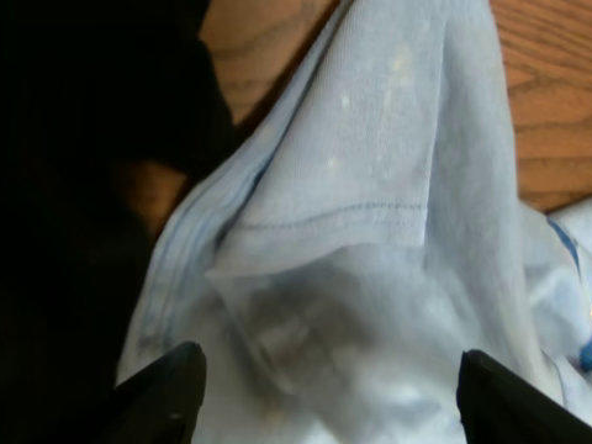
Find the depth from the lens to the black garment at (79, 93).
About 100 millimeters
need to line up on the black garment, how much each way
Left: 63 millimeters / up: 58 millimeters
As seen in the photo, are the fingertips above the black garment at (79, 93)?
No
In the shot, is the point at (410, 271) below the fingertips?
No
